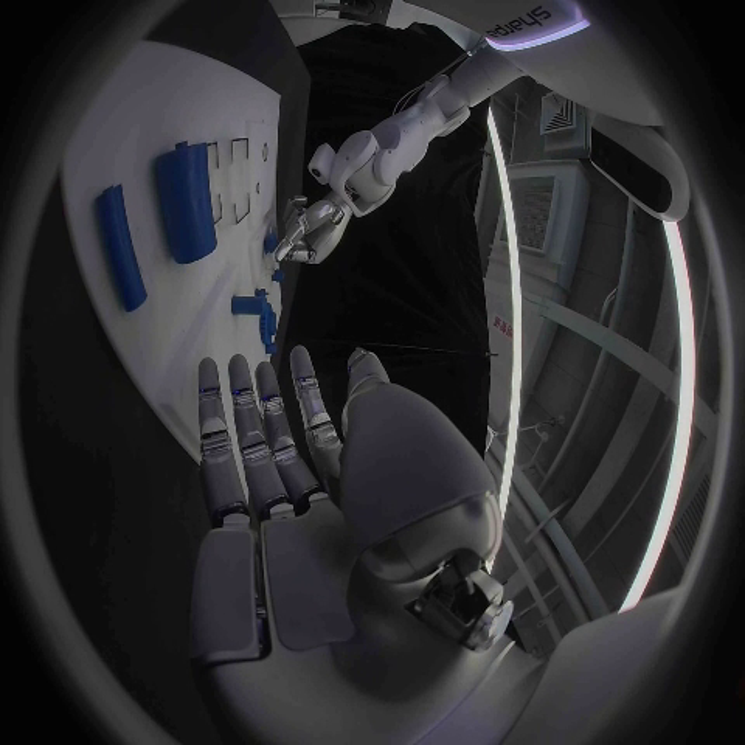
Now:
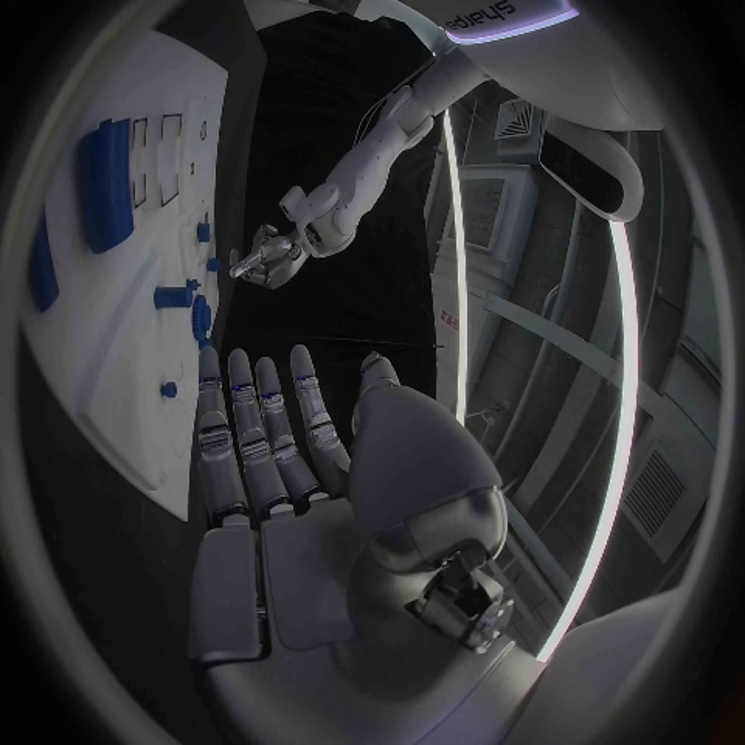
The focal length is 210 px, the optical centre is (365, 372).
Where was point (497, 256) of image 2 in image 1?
[552, 259]
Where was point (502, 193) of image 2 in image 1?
[552, 191]
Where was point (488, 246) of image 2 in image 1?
[541, 247]
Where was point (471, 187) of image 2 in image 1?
[520, 186]
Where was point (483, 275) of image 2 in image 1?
[538, 279]
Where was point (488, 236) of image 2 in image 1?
[541, 237]
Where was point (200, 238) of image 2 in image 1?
[266, 250]
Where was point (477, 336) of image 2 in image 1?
[532, 344]
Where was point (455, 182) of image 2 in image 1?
[504, 183]
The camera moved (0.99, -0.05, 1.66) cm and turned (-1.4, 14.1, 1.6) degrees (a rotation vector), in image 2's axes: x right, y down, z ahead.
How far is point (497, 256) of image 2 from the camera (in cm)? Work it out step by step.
Match in image 1: (552, 259)
Lens distortion: too large to triangulate
Depth by eye ≈ 197.3 cm
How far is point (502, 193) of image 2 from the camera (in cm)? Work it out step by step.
Match in image 1: (552, 191)
Lens distortion: too large to triangulate
Depth by eye ≈ 181.5 cm
